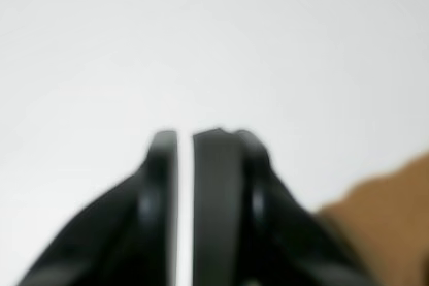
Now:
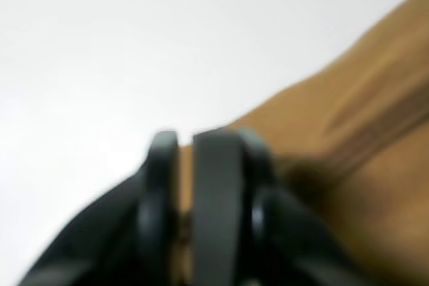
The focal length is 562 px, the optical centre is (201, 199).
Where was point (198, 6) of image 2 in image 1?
[380, 0]
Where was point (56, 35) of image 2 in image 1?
[220, 8]
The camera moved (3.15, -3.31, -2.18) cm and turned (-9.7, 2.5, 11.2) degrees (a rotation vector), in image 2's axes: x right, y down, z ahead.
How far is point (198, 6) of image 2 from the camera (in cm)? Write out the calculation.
In image 1: (380, 0)
Lens distortion: small
Without the rotation = (380, 0) rotated by (9.7, -2.5, -11.2) degrees = (313, -143)
Shift in y = -143 - 6 = -149 px
Pixels from centre = -143 - 199 = -342 px
Depth = (focal length * move down - pixels from centre * move ahead) / shift = (562 * (-3.31) - (-342) * (-2.18)) / (-149) = (-1860.22 - 745.56) / (-149) = -2605.78 / (-149) = 17.5 cm
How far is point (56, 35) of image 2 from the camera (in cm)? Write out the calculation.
In image 1: (220, 8)
Lens distortion: small
Without the rotation = (220, 8) rotated by (9.7, -2.5, -11.2) degrees = (146, -103)
Shift in y = -103 - 35 = -138 px
Pixels from centre = -103 - 199 = -302 px
Depth = (focal length * move down - pixels from centre * move ahead) / shift = (562 * (-3.31) - (-302) * (-2.18)) / (-138) = (-1860.22 - 658.36) / (-138) = -2518.58 / (-138) = 18.3 cm
